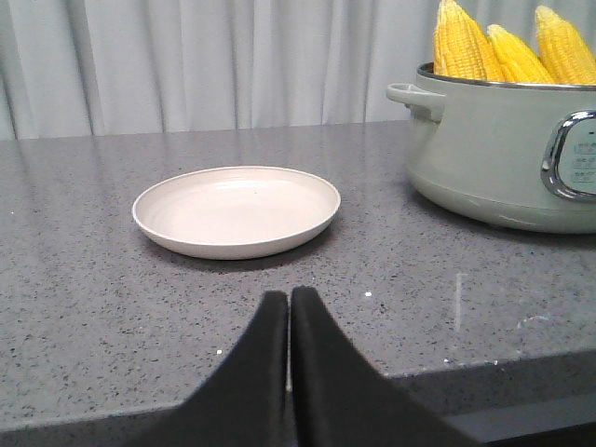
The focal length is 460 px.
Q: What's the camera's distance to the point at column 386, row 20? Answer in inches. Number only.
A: 32.1
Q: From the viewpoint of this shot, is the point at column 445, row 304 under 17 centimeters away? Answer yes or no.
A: no
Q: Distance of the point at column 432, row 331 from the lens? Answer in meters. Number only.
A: 0.304
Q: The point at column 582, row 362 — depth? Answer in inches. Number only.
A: 11.4
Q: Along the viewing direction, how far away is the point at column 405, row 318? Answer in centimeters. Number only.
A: 31.8
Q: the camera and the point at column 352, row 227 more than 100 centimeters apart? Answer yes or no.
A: no
